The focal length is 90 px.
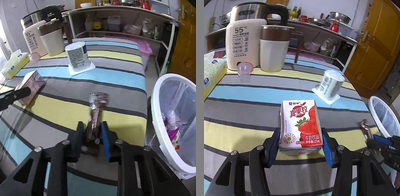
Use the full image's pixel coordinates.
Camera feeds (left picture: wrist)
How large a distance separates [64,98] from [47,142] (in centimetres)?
8.5

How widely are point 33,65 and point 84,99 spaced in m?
0.290

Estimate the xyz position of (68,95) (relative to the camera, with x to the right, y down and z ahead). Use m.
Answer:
(-0.055, -0.005, 0.167)

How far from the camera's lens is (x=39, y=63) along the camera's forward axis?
0.924ft

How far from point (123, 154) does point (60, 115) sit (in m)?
0.117

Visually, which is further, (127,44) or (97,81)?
(127,44)

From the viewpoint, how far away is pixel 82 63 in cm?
19.6

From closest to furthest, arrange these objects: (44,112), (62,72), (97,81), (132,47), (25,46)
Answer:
(44,112) < (97,81) < (62,72) < (132,47) < (25,46)

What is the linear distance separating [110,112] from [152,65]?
4.300 ft

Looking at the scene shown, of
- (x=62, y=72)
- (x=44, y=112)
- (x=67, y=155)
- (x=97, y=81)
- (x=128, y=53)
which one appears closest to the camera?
(x=67, y=155)

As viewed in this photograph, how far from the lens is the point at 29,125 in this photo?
0.130 m

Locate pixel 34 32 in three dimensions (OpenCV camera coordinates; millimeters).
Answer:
(-245, -267, 229)

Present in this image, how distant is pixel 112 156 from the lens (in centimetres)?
6.2

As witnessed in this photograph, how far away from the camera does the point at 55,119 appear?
0.137 m

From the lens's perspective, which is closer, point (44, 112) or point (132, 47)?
point (44, 112)

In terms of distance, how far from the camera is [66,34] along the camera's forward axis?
0.249 meters

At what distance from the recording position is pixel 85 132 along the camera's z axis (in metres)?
0.113

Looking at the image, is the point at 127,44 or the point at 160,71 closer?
the point at 127,44

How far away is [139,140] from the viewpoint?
11.0 cm

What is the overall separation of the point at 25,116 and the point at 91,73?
0.554 feet

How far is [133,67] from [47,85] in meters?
0.210

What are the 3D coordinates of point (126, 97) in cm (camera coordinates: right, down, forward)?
(4.9, 0.0, 15.5)

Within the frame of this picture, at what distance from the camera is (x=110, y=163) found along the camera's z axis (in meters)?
0.094
